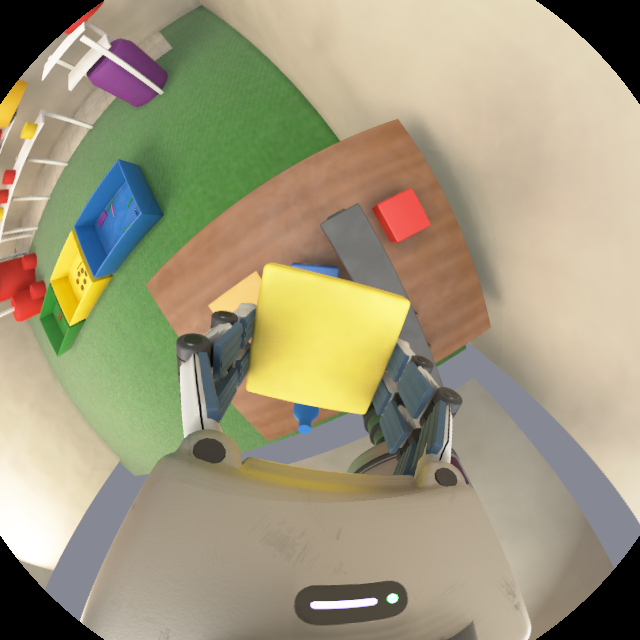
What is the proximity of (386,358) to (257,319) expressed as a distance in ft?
0.28

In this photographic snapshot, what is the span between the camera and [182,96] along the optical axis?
0.82 m

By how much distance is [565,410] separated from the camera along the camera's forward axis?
336 millimetres

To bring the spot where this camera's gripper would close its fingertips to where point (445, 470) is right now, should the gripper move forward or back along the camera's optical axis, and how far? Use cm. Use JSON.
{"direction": "back", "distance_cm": 9.7}

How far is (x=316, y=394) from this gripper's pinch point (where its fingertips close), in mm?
25

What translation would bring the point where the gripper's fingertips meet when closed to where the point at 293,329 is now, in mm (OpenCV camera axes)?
(-15, -21, -9)

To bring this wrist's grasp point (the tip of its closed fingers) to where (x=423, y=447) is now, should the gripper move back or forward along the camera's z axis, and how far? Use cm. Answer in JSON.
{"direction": "back", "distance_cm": 7.6}

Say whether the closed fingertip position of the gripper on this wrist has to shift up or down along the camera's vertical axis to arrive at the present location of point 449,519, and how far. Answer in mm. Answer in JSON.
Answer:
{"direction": "down", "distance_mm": 18}

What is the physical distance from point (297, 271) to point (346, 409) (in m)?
0.10

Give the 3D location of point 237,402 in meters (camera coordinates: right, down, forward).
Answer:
(-0.219, 0.219, 0.564)

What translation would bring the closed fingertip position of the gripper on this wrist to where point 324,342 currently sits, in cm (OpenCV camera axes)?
(0.4, -1.3, -0.6)

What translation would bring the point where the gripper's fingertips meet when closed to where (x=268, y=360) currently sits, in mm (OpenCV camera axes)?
(-32, -1, -2)

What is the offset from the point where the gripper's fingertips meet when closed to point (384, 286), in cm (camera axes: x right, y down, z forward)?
(9.1, -7.4, 16.8)

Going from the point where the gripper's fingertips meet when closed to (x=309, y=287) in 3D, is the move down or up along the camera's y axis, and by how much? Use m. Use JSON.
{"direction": "up", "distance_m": 0.045}

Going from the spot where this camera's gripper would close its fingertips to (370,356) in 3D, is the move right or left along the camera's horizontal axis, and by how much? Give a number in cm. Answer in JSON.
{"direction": "right", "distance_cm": 3.3}

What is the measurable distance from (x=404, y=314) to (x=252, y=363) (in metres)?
0.10

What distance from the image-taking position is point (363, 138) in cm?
36.4

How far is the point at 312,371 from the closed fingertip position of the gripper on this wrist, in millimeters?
7

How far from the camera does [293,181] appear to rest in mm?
397

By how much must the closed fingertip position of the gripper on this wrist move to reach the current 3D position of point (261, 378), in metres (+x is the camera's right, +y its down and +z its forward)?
(-0.038, 0.012, 0.003)
